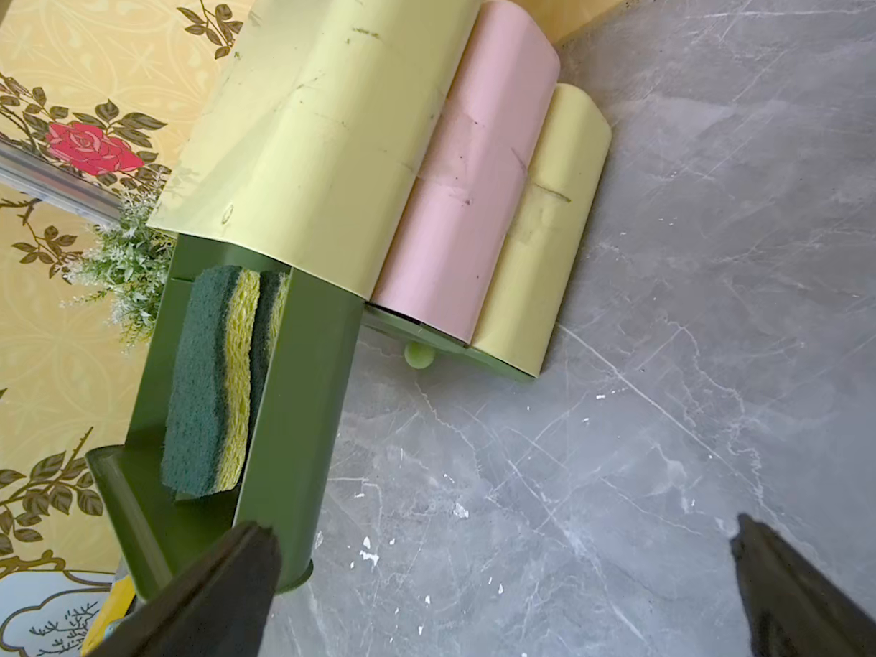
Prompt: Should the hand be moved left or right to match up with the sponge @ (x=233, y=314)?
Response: Left

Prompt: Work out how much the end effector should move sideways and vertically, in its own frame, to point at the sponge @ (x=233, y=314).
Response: 14.7 cm to the left, 5.4 cm down

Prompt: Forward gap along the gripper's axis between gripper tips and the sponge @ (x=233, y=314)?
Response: About 17.0 cm

